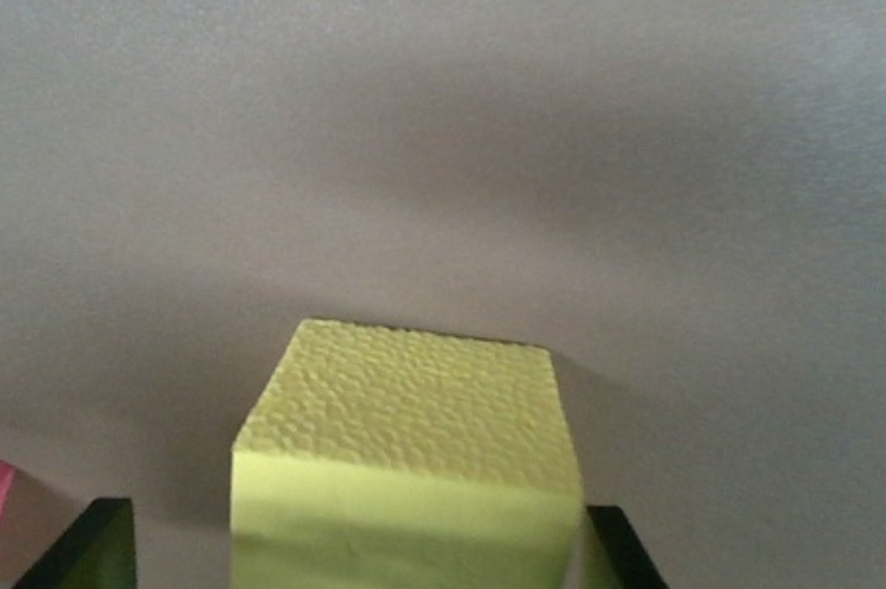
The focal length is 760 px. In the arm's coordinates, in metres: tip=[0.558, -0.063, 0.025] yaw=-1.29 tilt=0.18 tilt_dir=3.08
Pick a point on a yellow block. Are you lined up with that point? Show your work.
Yellow block: pixel (407, 474)
Going straight down, the gripper lands at: (359, 545)
Gap right in the image ≈ 0.012 m
Gap up in the image ≈ 0.034 m
Image right, in the arm's axes = (cos(yaw), sin(yaw)) = (cos(-1.29), sin(-1.29)) = (0.277, -0.961)
Image up, in the arm's axes = (-sin(yaw), cos(yaw)) = (0.961, 0.277)
Move = gap right × image right + gap up × image up = 0.012 × (0.277, -0.961) + 0.034 × (0.961, 0.277) = (0.036, -0.002) m
Goal = tip + move = (0.558, -0.063) + (0.036, -0.002) = (0.594, -0.065) m
Distance to move = √(0.036² + (-0.002)²) = 0.036 m
Lined up (within 0.02 m)? 0.036 ≥ 0.02, so no
